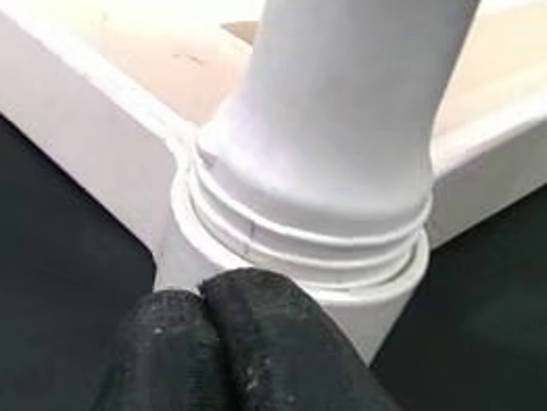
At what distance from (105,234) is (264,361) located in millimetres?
155

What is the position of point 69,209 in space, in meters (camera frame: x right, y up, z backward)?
(-0.055, -0.001, -0.225)

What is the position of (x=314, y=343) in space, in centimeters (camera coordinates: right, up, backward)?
(0.4, -1.2, -7.6)

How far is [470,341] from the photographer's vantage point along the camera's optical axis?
0.23 m

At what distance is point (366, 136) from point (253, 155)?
2.2cm

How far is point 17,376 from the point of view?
0.17 meters

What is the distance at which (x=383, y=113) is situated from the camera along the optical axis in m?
0.15

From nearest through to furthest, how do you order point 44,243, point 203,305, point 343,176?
point 203,305, point 343,176, point 44,243

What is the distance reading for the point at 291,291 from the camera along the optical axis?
0.09 metres

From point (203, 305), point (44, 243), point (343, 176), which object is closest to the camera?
point (203, 305)

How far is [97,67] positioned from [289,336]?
16.2 cm

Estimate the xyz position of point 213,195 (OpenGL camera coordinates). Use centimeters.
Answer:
(-1.2, 0.2, -17.0)

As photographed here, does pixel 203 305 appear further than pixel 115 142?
No

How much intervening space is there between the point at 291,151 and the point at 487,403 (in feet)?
0.30

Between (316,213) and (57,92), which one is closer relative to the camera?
(316,213)

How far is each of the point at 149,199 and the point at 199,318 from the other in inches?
5.37

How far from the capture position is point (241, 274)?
0.09 metres

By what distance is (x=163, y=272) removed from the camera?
0.19m

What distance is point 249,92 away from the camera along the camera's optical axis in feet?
0.53

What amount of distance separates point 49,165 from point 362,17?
0.424ft

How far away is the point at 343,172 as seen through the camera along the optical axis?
0.16 metres

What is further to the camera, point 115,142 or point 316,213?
point 115,142

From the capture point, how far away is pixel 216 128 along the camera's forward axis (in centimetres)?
16.9
